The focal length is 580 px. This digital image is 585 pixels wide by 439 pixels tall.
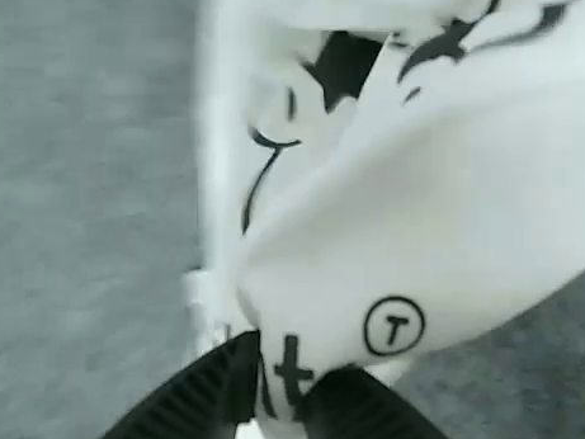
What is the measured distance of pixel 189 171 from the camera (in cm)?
20.5

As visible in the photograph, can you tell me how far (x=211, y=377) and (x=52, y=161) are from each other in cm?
12.8

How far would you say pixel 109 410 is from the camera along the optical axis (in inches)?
9.14

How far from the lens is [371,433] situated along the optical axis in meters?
0.099

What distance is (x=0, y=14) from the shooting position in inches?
7.68

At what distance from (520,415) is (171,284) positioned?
0.465 feet

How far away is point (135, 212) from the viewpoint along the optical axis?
0.212 meters

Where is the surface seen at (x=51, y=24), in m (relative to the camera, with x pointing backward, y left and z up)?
(-0.195, 0.079, 0.064)

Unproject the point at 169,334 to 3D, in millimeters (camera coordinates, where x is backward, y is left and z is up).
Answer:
(-223, 48, -45)

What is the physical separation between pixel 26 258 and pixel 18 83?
0.065 meters

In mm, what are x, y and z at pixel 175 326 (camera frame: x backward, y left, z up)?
(-222, 45, -41)

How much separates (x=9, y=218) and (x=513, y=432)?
0.207 m

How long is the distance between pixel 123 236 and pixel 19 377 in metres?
0.077

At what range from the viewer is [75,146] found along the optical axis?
20.6 centimetres

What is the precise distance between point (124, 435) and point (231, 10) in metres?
0.137

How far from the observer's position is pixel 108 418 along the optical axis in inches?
9.16

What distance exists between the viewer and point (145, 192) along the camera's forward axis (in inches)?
8.23

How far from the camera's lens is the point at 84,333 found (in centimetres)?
22.7
